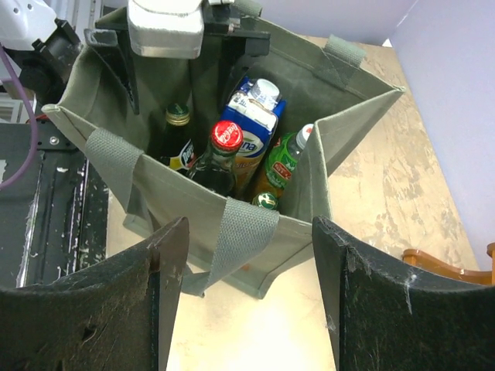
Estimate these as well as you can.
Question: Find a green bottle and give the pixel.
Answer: [288, 158]

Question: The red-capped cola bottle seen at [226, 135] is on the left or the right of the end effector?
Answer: left

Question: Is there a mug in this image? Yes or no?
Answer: no

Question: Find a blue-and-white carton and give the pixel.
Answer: [251, 108]

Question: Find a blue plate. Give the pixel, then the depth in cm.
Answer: not in this picture

